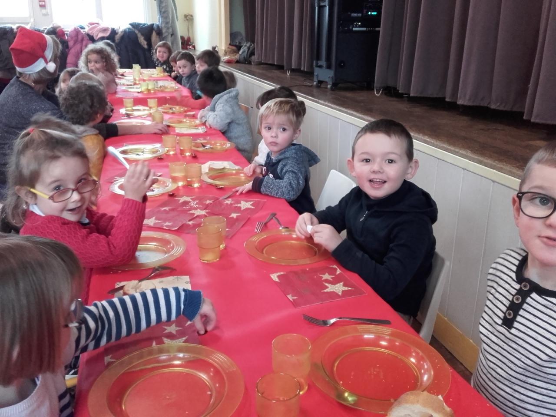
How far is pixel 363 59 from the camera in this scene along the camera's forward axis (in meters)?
3.55

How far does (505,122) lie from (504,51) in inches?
17.2

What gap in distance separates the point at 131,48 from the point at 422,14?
21.3ft

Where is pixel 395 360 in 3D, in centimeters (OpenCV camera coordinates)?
(23, 29, 89)

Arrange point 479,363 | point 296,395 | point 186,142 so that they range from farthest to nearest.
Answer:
1. point 186,142
2. point 479,363
3. point 296,395

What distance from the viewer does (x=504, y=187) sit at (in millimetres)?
1718

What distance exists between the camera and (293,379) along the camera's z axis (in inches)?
29.3

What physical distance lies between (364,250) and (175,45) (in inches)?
300

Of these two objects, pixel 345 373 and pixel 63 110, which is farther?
pixel 63 110

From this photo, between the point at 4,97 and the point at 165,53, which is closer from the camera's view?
the point at 4,97

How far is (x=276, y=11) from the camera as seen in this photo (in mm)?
4988

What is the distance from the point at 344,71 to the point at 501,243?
2194mm

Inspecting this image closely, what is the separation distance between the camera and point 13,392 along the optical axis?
762mm

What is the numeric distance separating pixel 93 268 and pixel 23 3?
881 cm

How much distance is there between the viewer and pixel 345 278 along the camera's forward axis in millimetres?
1183

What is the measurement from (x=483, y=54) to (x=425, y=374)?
1.91 meters

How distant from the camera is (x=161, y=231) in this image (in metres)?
1.47

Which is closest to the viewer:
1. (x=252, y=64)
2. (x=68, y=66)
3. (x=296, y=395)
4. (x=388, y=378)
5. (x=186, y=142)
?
(x=296, y=395)

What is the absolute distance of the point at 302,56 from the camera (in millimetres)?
4273

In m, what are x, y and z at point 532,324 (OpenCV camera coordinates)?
(0.56, 0.26, 1.02)

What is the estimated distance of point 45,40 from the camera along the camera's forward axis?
9.11 feet

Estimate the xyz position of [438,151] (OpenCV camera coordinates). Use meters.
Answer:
(0.71, -0.25, 2.04)

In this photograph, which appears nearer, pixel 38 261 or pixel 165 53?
pixel 38 261
